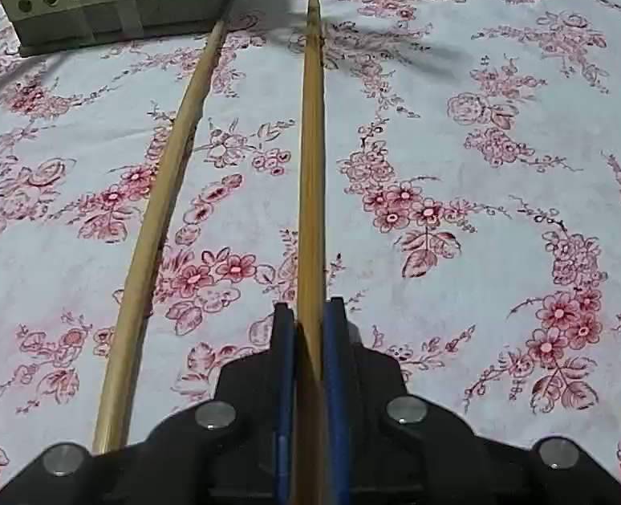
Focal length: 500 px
In the comparison between the spot at column 572, row 400 and the spot at column 517, row 89, the closer to the camera is the spot at column 572, row 400.
From the camera's viewpoint, the farther of the spot at column 144, row 238 and the spot at column 117, row 462 is the spot at column 144, row 238.
The segment joining the spot at column 517, row 89 and the spot at column 144, row 238 has a length of 16.0 centimeters.
Of the spot at column 303, row 124 and the spot at column 530, row 35, the one farther from the camera is the spot at column 530, row 35.
Measured point to point, the spot at column 117, row 462 and the spot at column 246, row 215 are 9.9 centimeters apart.
The distance of the spot at column 530, row 35 from the spot at column 572, row 400 is about 18.1 centimeters.
The estimated depth of the spot at column 246, row 215 from the camera is 16.0 centimeters.
